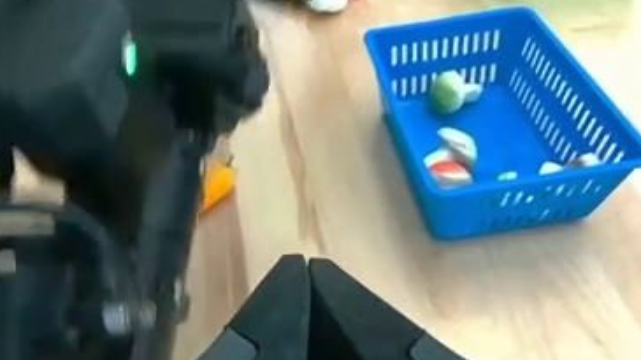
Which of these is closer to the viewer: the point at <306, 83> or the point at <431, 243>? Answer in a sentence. Pretty sure it's the point at <431, 243>.
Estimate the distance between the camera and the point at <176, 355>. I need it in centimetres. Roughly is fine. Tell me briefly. 29 cm.
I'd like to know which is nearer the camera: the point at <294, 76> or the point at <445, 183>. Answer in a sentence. The point at <445, 183> is nearer.
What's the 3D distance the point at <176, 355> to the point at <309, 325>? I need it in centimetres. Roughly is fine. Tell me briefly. Looks like 23 cm.
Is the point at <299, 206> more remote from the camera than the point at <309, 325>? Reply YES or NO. YES
